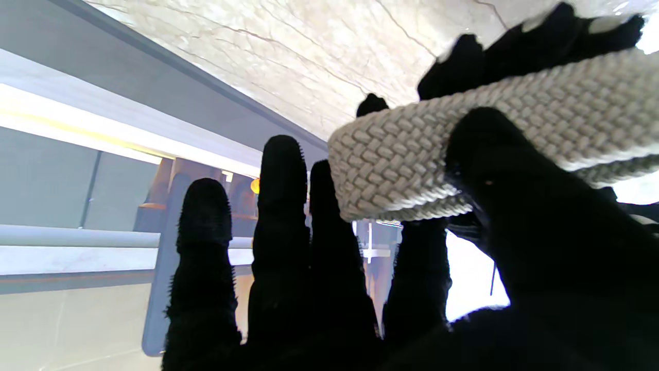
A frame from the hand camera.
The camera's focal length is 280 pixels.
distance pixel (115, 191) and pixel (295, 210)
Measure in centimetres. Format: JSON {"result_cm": 32.2}
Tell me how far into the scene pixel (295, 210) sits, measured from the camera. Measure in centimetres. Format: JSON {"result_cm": 10.0}
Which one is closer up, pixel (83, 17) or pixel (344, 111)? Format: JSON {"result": "pixel (83, 17)"}
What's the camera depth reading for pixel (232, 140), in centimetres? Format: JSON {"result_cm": 46.5}
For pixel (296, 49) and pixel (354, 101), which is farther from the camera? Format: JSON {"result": "pixel (354, 101)"}
